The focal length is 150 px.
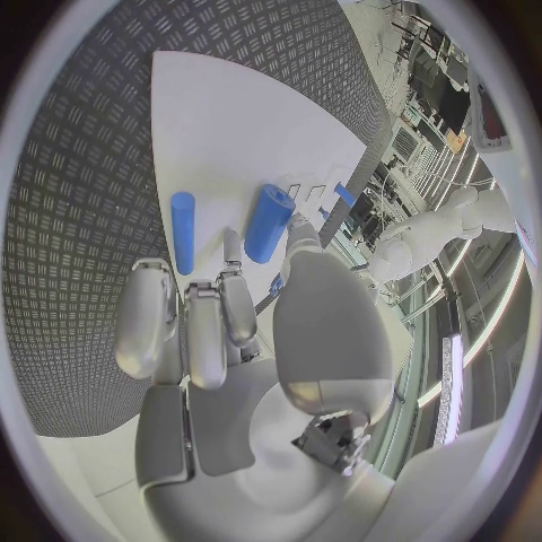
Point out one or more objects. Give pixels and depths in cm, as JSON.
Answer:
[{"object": "thinner cylinder", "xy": [183, 232], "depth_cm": 8.4}, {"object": "thick cylinder", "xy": [270, 221], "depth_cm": 13.2}]

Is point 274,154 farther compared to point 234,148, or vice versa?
point 274,154

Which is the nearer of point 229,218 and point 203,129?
point 203,129

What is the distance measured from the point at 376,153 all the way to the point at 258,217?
49.5 cm

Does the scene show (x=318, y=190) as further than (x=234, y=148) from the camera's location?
Yes

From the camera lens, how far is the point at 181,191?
3.20 inches

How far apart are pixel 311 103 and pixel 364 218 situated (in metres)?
1.826

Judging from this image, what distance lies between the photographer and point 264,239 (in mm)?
145

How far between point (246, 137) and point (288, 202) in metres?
0.058

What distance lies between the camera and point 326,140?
0.152 m

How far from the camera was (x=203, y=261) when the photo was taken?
0.141 meters

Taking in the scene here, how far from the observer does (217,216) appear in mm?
118

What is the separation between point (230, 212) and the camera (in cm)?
12.8

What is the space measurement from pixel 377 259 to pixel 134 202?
0.441 meters

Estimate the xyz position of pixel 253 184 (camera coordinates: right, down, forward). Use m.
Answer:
(-0.011, -0.059, 0.124)

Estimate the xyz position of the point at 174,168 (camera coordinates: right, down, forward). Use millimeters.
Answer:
(-52, -46, 70)

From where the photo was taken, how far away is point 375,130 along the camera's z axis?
24.2cm

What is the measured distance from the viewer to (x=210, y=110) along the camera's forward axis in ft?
0.201
